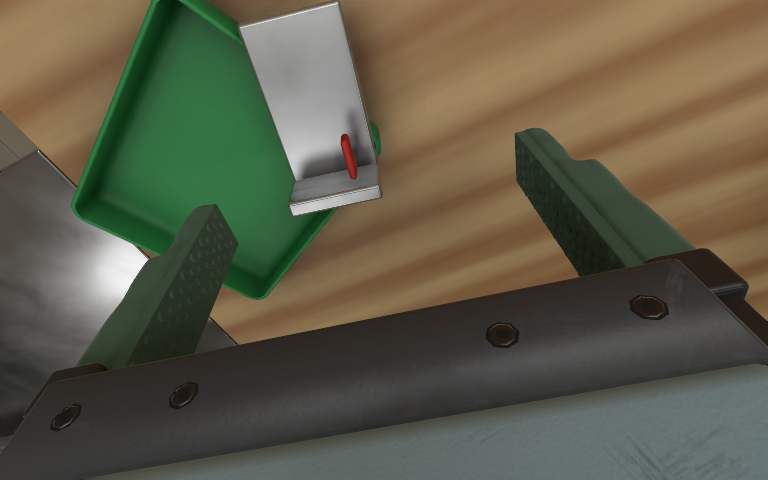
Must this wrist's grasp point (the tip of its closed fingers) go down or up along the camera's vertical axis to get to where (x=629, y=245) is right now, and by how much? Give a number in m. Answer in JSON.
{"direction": "down", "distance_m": 0.019}

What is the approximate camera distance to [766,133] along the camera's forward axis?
267mm

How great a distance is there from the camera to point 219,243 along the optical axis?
146 millimetres

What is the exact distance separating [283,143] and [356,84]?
2.00 inches

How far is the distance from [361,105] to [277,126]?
4.6cm

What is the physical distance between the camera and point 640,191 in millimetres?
287

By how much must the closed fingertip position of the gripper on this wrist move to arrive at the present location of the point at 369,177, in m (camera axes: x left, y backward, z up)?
(0.001, -0.062, 0.015)

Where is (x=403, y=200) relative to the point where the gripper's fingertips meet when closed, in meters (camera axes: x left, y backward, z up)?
(-0.020, -0.130, 0.009)

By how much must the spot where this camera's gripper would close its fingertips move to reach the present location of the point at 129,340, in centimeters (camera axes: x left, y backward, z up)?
(5.6, 5.3, -4.3)

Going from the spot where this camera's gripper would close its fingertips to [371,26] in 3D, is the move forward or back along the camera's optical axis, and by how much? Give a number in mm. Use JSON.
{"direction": "forward", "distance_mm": 68}

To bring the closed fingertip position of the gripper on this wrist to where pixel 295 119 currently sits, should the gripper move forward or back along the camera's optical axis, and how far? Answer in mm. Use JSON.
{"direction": "forward", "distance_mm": 61}

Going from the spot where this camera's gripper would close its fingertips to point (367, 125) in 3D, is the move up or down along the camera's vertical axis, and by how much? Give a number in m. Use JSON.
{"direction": "up", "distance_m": 0.043}

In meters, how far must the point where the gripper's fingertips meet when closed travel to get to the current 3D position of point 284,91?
0.089

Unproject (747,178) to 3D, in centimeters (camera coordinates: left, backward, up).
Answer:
(-25.7, -28.6, 4.3)

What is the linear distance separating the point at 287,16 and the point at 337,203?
89 mm

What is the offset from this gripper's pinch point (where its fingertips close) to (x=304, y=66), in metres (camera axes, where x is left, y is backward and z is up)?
(0.032, -0.046, 0.067)

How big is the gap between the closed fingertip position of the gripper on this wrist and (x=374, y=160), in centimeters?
8.1

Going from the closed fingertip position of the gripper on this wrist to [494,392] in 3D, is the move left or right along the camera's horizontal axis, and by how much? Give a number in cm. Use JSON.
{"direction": "right", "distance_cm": 2.1}

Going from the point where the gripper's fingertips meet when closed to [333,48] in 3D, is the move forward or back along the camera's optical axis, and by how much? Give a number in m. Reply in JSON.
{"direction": "forward", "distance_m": 0.042}

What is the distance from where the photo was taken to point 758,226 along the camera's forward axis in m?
0.310
